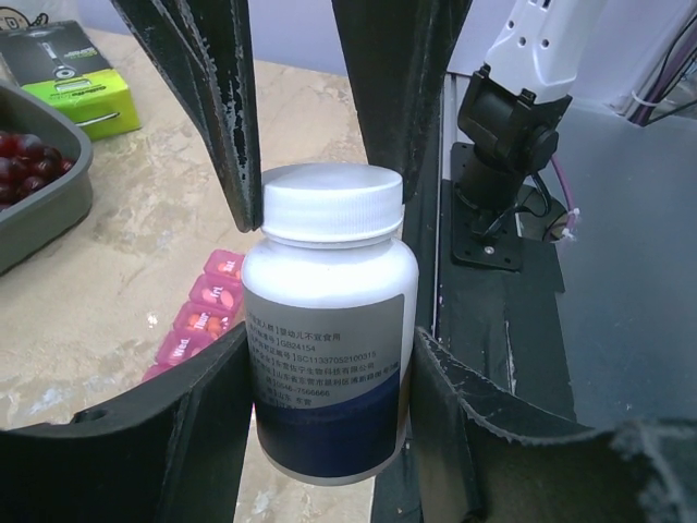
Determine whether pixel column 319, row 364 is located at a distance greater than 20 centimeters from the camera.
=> No.
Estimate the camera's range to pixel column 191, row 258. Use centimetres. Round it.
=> I'd say 39 centimeters.
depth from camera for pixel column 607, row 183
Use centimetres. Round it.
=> About 53 centimeters from the camera.
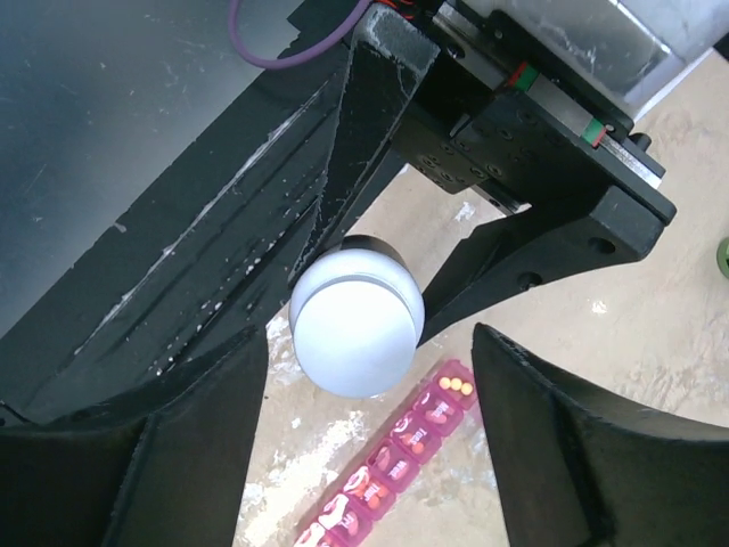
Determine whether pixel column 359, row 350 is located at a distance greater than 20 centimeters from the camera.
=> No.
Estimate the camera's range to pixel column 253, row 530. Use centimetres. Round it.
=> I'd say 36 centimeters.
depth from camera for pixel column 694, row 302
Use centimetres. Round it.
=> About 43 centimeters from the camera.
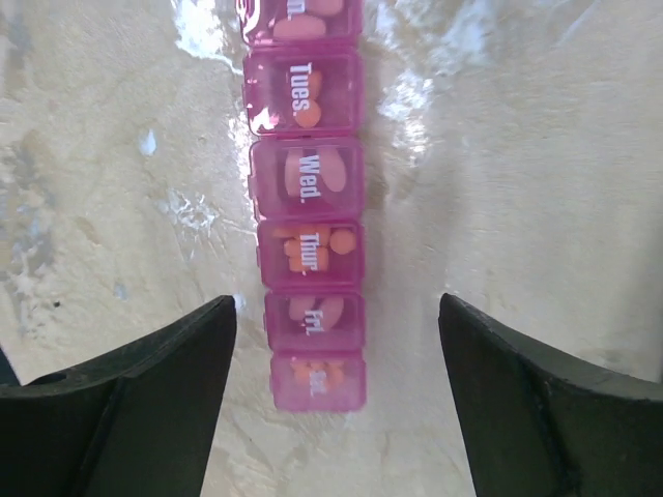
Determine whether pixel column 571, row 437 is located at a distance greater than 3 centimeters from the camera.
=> Yes.
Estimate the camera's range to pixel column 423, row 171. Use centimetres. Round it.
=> I'd say 16 centimeters.
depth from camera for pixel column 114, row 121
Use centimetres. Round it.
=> About 16 centimeters from the camera.
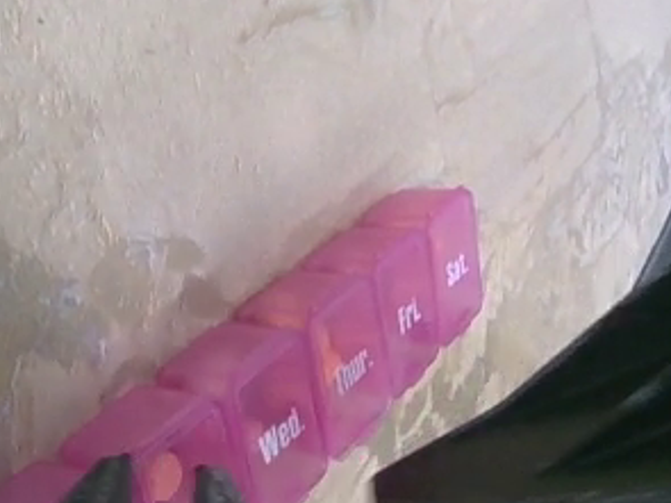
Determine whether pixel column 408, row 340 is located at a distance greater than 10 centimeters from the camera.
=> Yes.
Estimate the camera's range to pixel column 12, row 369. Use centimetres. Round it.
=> I'd say 15 centimeters.
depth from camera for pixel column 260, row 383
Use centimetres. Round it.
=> About 18 centimeters from the camera.
